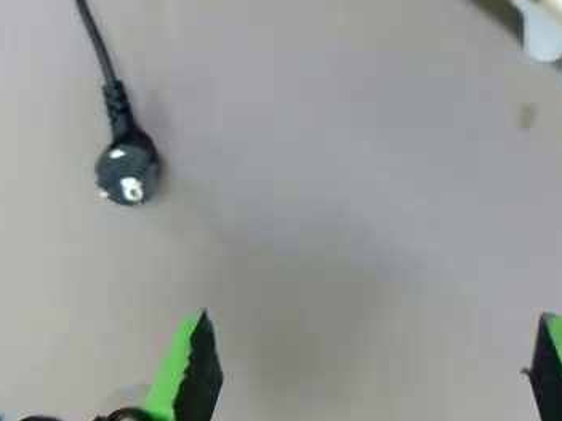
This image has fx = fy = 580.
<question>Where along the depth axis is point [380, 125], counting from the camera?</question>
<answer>33.4 centimeters</answer>
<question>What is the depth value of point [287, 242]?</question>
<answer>33.6 centimeters</answer>
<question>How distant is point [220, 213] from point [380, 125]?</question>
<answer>10.7 centimeters</answer>
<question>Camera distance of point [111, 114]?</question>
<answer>31.9 centimeters</answer>
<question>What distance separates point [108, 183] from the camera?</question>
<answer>31.1 centimeters</answer>
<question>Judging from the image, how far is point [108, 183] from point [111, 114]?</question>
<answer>4.0 centimeters</answer>
